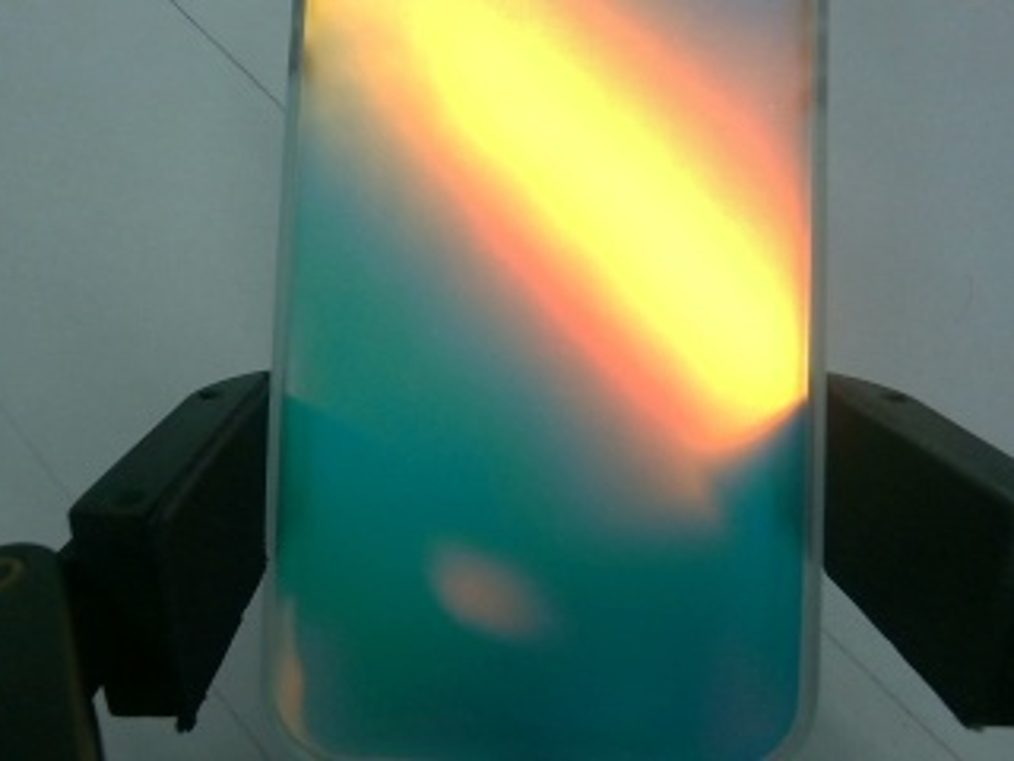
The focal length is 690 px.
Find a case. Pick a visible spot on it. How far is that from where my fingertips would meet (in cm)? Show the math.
Where the fingertips would meet: pixel (528, 420), depth ≈ 11.2 cm
Case: pixel (540, 318), depth ≈ 8.3 cm
Ahead = object depth - fingertip depth = 8.3 - 11.2 = -2.9 cm
Right of the fingertips ≈ -0.1 cm
Down from the fingertips ≈ -1.4 cm
Total distance = √(ahead² + right² + down²) = √((-2.9)² + (-0.1)² + (-1.4)²) = 3.2 cm
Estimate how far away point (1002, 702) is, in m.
0.066
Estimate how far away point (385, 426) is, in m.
0.083
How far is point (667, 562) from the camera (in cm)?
8.2
